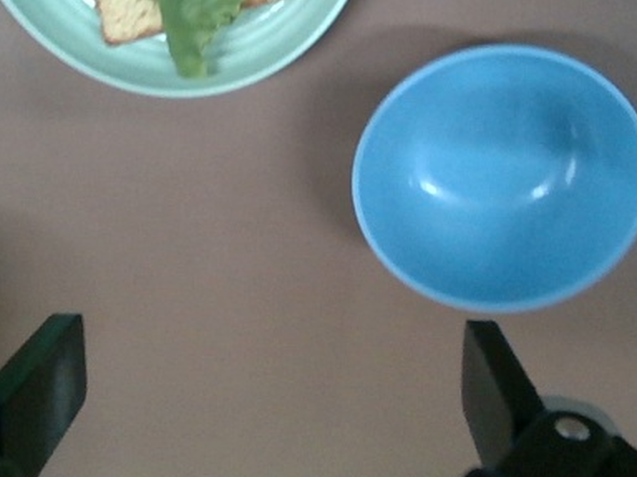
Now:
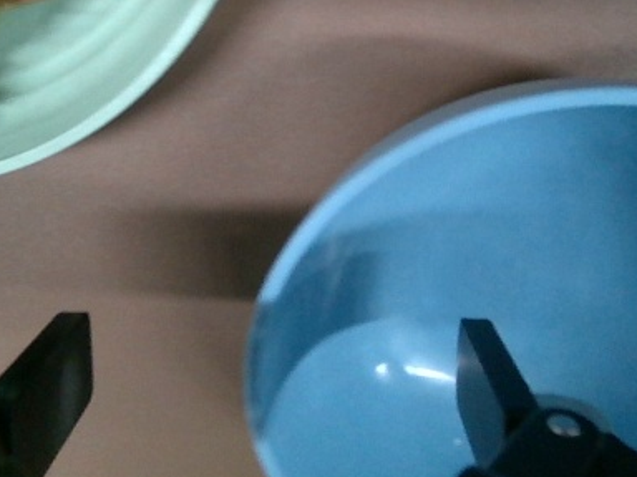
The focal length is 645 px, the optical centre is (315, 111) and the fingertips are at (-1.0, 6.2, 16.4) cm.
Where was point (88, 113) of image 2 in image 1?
[273, 62]
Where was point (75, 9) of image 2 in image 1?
[264, 10]
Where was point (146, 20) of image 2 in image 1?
[301, 16]
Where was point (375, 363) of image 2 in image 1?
[412, 178]
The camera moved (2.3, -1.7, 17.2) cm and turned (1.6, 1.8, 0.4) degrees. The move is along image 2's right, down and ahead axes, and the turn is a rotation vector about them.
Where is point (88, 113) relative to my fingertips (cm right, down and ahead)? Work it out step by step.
Same point in image 1: (273, 62)
Lens distortion: small
Corrected for the turn = (273, 62) rotated by (-1.6, -1.8, -0.4) degrees = (252, 80)
Parallax in x = 252 − 88 = 164 px
Pixels from centre = 252 − 315 = -63 px
Depth = (focal length × move right − pixels from centre × move ahead) / parallax = (645 × 2.3 − (-63) × 17.2) / 164 = (1483.5 − (-1083.6)) / 164 = 2567.1 / 164 = 15.7 cm
Right of the camera = (x − centre x) × depth / focal length = (88 − 315) × 15.7 / 645 = -5.5 cm
Down from the camera = (y − centre y) × depth / focal length = (113 − 111) × 15.7 / 645 = 0.0 cm
Offset = (right, down, depth) − fingertips = (-5.5, 0.0, 15.7) − (-1.0, 6.2, 16.4) = (-4.5, -6.2, -0.7) cm
Is that point where the fingertips would close? no
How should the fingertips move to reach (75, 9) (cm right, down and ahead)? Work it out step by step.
Same point in image 1: (264, 10)
Lens distortion: small
Corrected for the turn = (264, 10) rotated by (-1.6, -1.8, -0.4) degrees = (243, 29)
Parallax in x = 243 − 75 = 168 px
Pixels from centre = 243 − 315 = -72 px
Depth = (focal length × move right − pixels from centre × move ahead) / parallax = (645 × 2.3 − (-72) × 17.2) / 168 = (1483.5 − (-1238.4)) / 168 = 2721.9 / 168 = 16.2 cm
Right of the camera = (x − centre x) × depth / focal length = (75 − 315) × 16.2 / 645 = -6.0 cm
Down from the camera = (y − centre y) × depth / focal length = (9 − 111) × 16.2 / 645 = -2.6 cm
Offset = (right, down, depth) − fingertips = (-6.0, -2.6, 16.2) − (-1.0, 6.2, 16.4) = (-5.0, -8.8, -0.2) cm
Is that point where the fingertips would close? no
